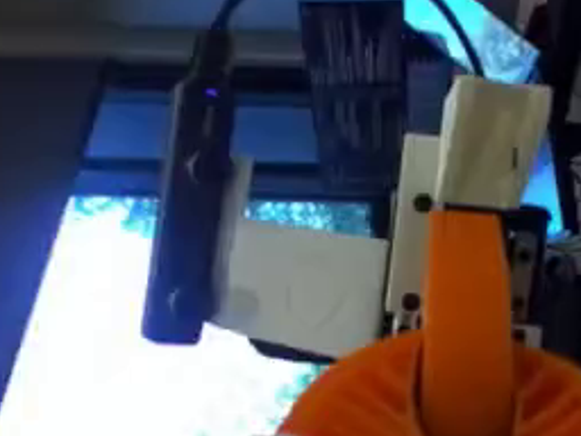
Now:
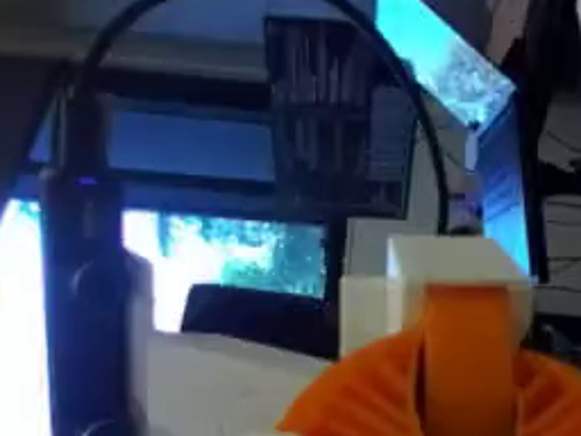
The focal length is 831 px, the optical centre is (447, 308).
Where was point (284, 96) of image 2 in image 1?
[322, 78]
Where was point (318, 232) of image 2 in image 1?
[363, 212]
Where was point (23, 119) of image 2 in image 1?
[77, 117]
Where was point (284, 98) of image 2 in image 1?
[323, 80]
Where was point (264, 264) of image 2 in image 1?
hidden
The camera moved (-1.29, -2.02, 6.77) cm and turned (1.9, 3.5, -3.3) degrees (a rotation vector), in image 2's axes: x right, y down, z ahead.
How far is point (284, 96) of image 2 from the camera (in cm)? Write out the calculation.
Match in image 1: (322, 78)
Lens distortion: small
With the camera's turn undone = (322, 78) rotated by (-1.9, -3.5, 3.3) degrees = (284, 97)
Shift in y = 97 - 96 = 1 px, too small to triangulate
Estimated depth ≈ 203.6 cm
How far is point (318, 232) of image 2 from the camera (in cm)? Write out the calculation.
Match in image 1: (363, 212)
Lens distortion: small
With the camera's turn undone = (363, 212) rotated by (-1.9, -3.5, 3.3) degrees = (317, 233)
Shift in x = 317 - 318 = -1 px, too small to triangulate
Estimated depth ≈ 339.6 cm
